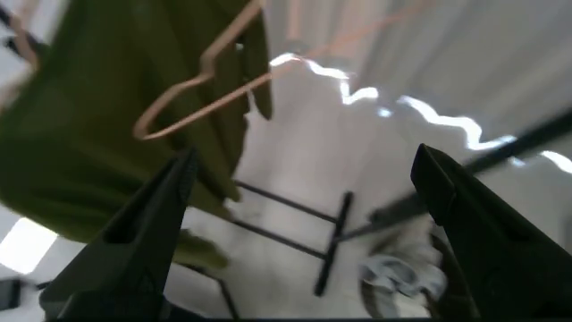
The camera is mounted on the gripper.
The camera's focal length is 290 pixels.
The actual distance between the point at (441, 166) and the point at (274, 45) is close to 126 centimetres.
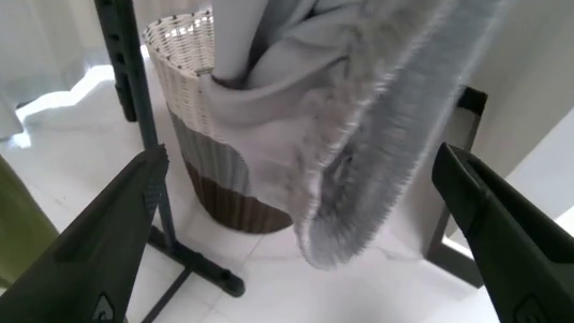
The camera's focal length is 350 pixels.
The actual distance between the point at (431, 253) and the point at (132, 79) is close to 83 centimetres.
